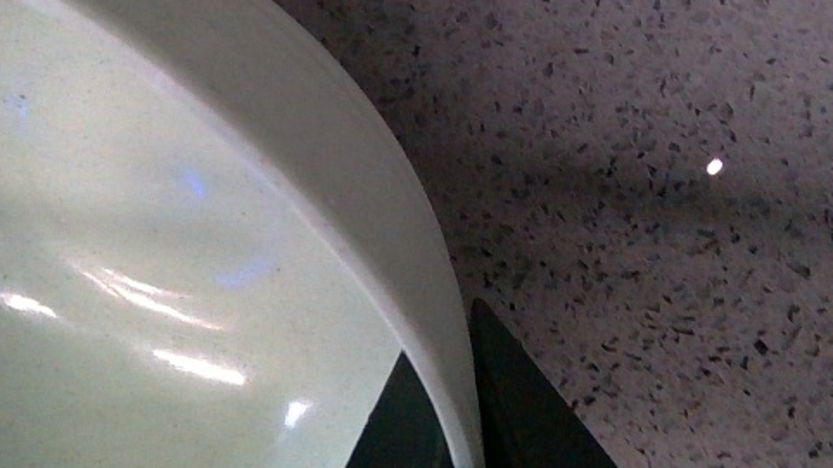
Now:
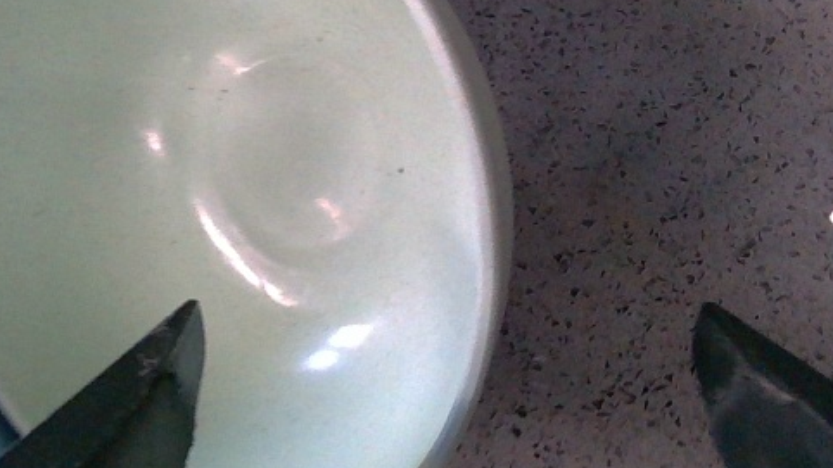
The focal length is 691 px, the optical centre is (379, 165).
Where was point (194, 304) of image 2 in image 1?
on the gripper
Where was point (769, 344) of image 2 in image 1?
on the gripper
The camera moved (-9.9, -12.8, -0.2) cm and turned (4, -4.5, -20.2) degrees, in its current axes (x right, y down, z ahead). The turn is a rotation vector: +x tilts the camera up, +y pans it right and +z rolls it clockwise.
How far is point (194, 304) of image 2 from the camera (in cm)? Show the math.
Match in image 1: it moves with the camera, so can't triangulate
Depth ≈ 10.0 cm
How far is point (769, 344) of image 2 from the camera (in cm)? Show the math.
Match in image 1: it moves with the camera, so can't triangulate
Depth ≈ 8.9 cm
